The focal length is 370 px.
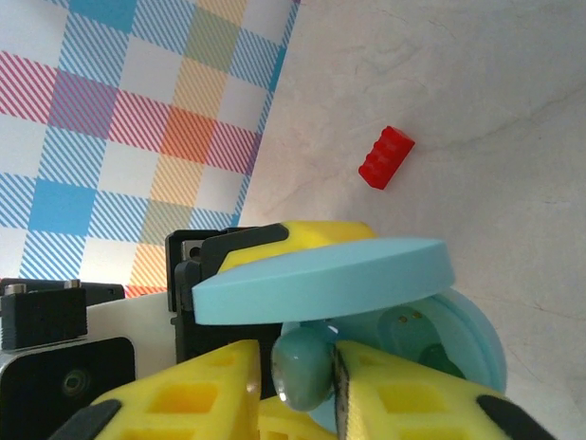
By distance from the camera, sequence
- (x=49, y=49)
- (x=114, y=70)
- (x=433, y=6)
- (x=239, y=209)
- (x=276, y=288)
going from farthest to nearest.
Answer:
(x=239, y=209) > (x=114, y=70) > (x=49, y=49) > (x=433, y=6) > (x=276, y=288)

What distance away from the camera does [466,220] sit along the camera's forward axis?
335 mm

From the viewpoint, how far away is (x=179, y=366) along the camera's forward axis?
76mm

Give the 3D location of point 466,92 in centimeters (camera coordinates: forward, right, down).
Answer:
(35.5, 16.7, -12.2)

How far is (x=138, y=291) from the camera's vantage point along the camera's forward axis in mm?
724

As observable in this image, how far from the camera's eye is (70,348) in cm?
10.9

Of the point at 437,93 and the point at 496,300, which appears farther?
the point at 437,93

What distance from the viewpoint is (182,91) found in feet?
2.173

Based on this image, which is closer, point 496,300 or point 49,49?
point 496,300

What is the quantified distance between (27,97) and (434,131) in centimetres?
58.1

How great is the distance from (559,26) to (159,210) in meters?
0.631

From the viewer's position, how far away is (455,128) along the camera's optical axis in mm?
360

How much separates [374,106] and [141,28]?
1.359 ft

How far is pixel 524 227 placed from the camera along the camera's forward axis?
0.962ft

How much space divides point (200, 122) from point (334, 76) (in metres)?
0.280

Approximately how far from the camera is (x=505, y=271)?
300mm

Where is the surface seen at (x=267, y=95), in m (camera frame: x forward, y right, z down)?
(0.743, -0.050, -0.249)

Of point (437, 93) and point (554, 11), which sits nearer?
point (554, 11)

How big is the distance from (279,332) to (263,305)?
0.345 feet

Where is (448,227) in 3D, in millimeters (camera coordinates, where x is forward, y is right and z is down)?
(350, 146, 7)

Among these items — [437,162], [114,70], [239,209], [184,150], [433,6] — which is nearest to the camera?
[437,162]

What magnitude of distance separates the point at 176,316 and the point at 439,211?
283 millimetres

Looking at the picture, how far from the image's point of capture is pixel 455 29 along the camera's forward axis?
377mm
